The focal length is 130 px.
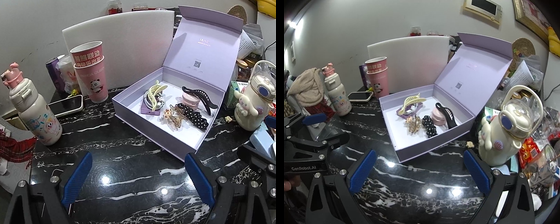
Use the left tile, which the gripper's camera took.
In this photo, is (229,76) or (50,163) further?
(229,76)

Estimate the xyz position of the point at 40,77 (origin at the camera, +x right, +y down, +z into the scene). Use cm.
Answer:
(-54.3, -19.8, 54.0)

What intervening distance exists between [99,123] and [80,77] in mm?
139

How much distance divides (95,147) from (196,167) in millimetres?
243

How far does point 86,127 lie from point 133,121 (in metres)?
0.133

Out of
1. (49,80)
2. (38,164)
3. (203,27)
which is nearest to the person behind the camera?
(38,164)

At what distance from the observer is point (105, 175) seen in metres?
0.228

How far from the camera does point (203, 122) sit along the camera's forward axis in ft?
0.905

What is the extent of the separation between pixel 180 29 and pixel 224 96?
0.896 feet

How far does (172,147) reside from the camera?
241 millimetres

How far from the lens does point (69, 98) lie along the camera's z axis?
0.389 meters

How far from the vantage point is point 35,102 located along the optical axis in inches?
8.33

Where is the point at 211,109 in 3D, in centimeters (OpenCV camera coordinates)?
(21.7, -0.9, 32.9)

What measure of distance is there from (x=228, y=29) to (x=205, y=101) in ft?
0.887

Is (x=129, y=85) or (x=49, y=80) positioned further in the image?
(x=49, y=80)

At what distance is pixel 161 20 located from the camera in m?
0.310

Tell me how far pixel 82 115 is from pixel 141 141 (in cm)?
19.5

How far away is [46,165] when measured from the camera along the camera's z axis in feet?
0.781

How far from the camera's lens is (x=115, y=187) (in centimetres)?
20.9

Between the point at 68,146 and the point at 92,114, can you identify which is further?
the point at 92,114

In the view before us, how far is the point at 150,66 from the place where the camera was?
1.335ft

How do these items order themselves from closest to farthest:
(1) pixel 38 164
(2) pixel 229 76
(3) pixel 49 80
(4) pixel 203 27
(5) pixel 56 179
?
(5) pixel 56 179
(1) pixel 38 164
(2) pixel 229 76
(4) pixel 203 27
(3) pixel 49 80

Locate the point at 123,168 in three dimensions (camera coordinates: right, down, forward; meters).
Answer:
(-0.029, 0.113, 0.238)
